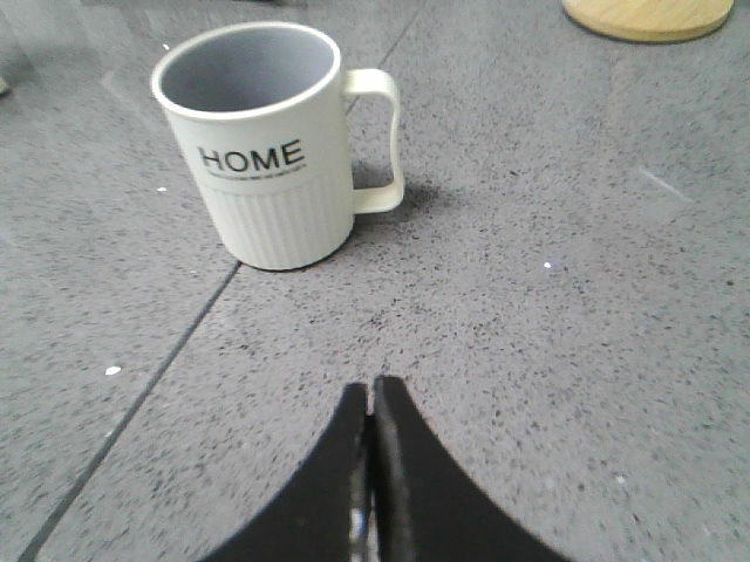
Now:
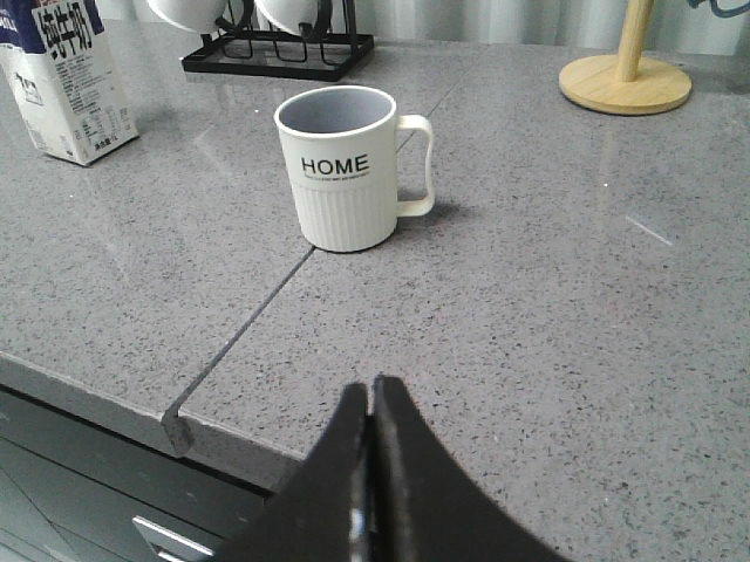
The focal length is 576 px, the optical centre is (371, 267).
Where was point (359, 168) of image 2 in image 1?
[289, 160]
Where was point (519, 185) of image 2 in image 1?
[518, 154]
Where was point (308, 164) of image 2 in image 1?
[211, 157]
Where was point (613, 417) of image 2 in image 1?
[683, 559]
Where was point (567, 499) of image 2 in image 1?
out of view
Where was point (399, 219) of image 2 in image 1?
[356, 217]
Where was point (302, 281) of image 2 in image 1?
[223, 320]
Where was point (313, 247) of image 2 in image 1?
[238, 263]
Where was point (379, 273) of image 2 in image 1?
[331, 303]
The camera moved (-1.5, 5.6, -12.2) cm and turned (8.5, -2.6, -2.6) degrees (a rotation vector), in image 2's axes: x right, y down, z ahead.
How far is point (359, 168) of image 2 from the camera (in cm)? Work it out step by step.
Same point in image 1: (289, 160)
Lens distortion: small
With the camera's turn undone = (289, 160) rotated by (-8.5, 2.6, 2.6) degrees = (320, 244)
Parallax in y = 244 - 168 = 76 px
Pixels from centre = 244 - 267 = -23 px
Depth = (focal length * move down - pixels from centre * move ahead) / parallax = (576 * 5.6 - (-23) * (-12.2)) / 76 = (3225.6 - 280.6) / 76 = 2945 / 76 = 38.8 cm
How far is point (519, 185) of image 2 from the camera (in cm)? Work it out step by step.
Same point in image 1: (518, 154)
Lens distortion: small
With the camera's turn undone = (518, 154) rotated by (-8.5, 2.6, 2.6) degrees = (547, 247)
Parallax in y = 247 - 185 = 62 px
Pixels from centre = 247 - 267 = -20 px
Depth = (focal length * move down - pixels from centre * move ahead) / parallax = (576 * 5.6 - (-20) * (-12.2)) / 62 = (3225.6 - 244) / 62 = 2981.6 / 62 = 48.1 cm
